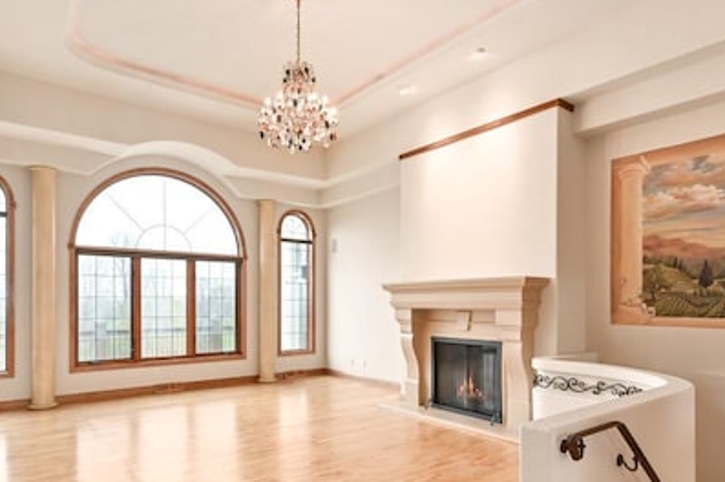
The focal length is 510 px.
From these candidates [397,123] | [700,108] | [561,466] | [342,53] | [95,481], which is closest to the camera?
[561,466]

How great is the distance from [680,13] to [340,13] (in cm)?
305

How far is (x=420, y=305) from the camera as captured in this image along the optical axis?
6.73m

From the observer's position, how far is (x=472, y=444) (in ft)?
16.9

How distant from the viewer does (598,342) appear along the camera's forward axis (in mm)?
5649

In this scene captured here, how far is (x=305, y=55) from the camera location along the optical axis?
611 cm

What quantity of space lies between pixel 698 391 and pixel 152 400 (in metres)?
6.88

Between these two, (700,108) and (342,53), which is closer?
(700,108)

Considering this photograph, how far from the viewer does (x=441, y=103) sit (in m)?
7.08

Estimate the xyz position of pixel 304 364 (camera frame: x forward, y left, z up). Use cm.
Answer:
(968, 114, -242)

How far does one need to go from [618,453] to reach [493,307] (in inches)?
127

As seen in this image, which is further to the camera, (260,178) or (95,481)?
(260,178)

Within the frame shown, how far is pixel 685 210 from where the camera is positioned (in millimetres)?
5088

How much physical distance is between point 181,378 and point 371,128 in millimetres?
5104

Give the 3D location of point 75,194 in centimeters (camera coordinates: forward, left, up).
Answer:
(761, 425, 66)

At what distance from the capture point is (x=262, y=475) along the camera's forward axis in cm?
417

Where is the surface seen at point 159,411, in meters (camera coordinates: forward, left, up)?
(6.56, 2.71, -2.29)

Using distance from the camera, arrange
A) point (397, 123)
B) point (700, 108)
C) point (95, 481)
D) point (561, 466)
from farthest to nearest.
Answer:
point (397, 123) → point (700, 108) → point (95, 481) → point (561, 466)

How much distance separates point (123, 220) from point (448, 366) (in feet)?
18.0

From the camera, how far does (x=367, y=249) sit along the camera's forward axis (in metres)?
9.25

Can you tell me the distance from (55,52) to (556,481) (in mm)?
6445

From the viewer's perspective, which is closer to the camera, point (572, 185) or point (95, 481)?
point (95, 481)

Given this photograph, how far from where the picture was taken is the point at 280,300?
951 cm
